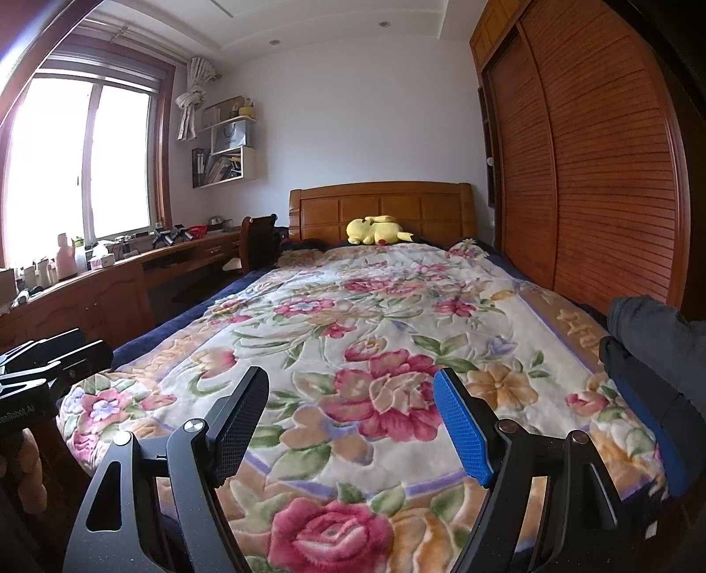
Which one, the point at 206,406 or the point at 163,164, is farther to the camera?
the point at 163,164

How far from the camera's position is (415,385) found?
0.43 m

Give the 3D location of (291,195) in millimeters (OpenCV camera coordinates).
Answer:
(-461, -743, 1952)

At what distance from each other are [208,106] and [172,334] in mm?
2355

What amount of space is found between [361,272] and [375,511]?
1226 millimetres

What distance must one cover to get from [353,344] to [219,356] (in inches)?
12.48

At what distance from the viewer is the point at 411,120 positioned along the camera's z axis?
1.74 meters

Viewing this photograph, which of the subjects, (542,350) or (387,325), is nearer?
(542,350)

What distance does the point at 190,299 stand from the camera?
1.33 meters

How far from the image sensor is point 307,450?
0.30 metres

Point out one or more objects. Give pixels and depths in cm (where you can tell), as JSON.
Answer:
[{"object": "floral blanket", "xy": [353, 318], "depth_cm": 77.3}, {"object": "dark grey garment", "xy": [648, 340]}]

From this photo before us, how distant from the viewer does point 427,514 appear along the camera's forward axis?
195mm

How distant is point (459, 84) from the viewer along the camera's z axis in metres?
1.59

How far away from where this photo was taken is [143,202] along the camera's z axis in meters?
1.45

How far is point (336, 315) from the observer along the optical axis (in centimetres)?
80.8

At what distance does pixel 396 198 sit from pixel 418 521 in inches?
74.68

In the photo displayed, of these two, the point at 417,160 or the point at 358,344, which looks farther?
the point at 417,160

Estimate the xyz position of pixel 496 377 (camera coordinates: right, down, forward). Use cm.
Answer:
(25.5, 15.1, 41.2)
